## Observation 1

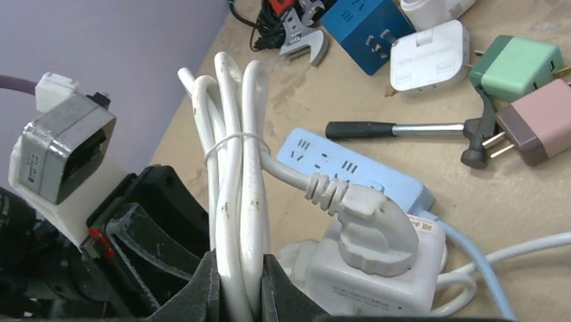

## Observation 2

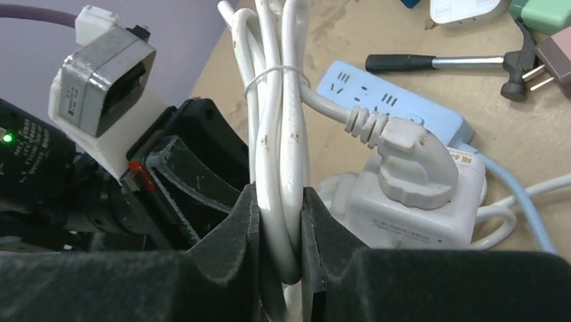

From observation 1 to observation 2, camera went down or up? Down.
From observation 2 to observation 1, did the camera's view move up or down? Up.
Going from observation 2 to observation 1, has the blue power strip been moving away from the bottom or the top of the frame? The top.
